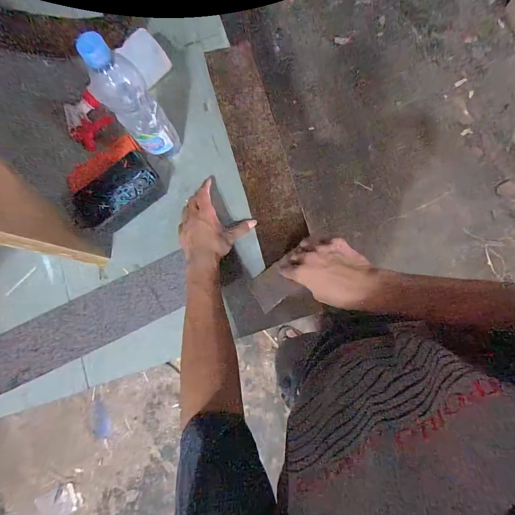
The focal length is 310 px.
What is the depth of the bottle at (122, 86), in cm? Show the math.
Edges: (77, 37), (179, 151)
Actual size ≈ 23.2 cm
Apparent size = √((179 - 77)² + (151 - 37)²) = 153 px
Distance = focal length · actual size / apparent size = 310 · 23.2 / 153 = 47.0 cm
